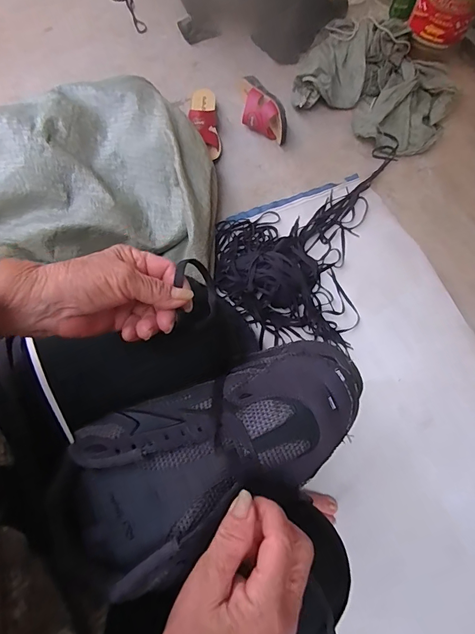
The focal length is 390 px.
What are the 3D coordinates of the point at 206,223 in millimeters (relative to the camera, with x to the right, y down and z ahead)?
(-65, -198, 806)

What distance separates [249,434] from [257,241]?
0.630 metres

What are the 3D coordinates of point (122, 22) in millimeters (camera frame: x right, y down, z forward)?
(-353, -903, 1129)

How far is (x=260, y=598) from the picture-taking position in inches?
9.29

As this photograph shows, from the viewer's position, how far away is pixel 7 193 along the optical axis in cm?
70.6

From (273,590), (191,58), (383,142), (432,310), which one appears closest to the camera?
(273,590)

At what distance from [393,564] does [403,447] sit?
7.72 inches

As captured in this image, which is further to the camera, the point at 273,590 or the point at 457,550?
the point at 457,550

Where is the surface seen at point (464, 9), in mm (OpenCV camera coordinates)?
(568, -768, 901)

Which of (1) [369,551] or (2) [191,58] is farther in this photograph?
(2) [191,58]

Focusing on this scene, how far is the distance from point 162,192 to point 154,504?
0.675 metres

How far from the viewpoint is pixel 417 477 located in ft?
2.468

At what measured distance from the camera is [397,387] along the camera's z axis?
0.820m

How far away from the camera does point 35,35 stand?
3.646ft

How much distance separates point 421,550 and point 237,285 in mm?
590

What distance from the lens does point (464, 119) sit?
1.082 m

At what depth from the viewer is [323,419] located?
1.051 ft

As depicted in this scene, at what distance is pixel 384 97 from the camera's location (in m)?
0.989

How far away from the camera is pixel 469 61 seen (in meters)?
1.104

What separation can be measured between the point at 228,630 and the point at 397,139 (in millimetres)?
1074

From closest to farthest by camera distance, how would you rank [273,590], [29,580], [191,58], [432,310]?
[273,590] < [29,580] < [432,310] < [191,58]

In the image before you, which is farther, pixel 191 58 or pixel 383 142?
pixel 191 58

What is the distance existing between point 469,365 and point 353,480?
35.3cm
